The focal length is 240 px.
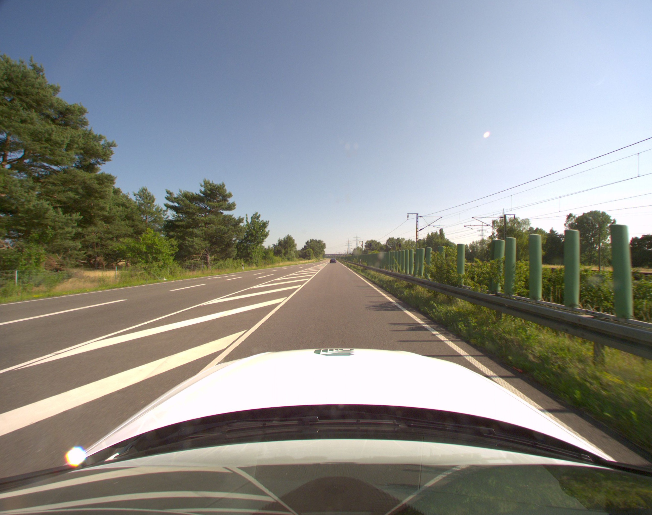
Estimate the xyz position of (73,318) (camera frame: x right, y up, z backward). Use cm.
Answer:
(-690, -164, -653)

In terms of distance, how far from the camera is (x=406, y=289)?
10.6 meters

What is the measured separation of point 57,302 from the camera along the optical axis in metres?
9.37

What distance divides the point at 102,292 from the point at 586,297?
18.8 metres

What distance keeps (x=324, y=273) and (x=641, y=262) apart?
79.9 metres

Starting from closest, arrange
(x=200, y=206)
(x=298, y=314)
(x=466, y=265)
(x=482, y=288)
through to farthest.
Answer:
1. (x=482, y=288)
2. (x=298, y=314)
3. (x=466, y=265)
4. (x=200, y=206)

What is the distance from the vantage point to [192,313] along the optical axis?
6866mm

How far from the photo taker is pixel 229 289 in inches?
500

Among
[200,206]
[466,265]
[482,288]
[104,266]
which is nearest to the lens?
[482,288]

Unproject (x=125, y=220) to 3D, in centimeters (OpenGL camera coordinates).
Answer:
(-2885, 491, -3435)

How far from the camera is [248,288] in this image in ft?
41.4

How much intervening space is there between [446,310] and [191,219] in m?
31.3

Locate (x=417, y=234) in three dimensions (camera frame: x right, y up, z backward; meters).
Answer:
(12.99, 3.23, -36.64)

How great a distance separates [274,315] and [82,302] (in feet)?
27.2

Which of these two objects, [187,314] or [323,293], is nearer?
[187,314]

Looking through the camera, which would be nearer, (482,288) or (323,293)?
(482,288)

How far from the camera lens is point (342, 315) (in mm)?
6476

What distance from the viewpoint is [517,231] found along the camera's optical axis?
64.7 meters

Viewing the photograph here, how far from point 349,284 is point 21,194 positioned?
18.3 metres

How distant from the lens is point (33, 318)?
6666 mm

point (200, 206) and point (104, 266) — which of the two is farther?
point (104, 266)

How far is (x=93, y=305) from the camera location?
27.9 ft

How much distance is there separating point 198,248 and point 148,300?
1985cm
